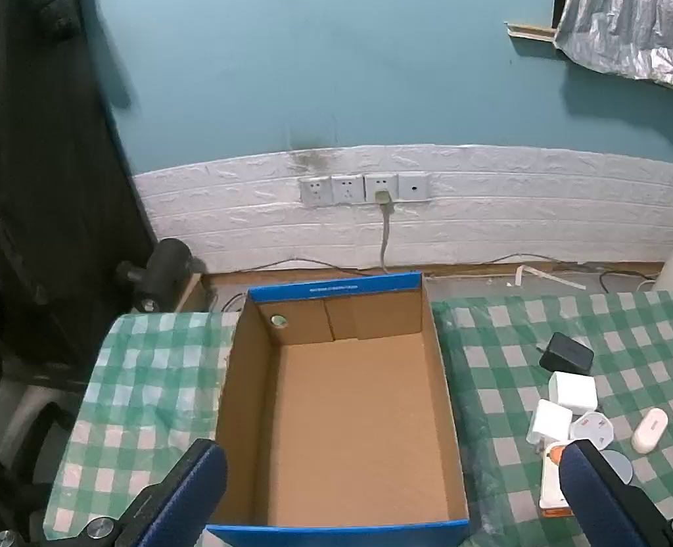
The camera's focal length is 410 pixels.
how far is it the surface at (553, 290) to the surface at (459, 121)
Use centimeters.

58.7

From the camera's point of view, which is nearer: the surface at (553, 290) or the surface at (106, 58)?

surface at (106, 58)

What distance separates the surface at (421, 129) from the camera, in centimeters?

93.5

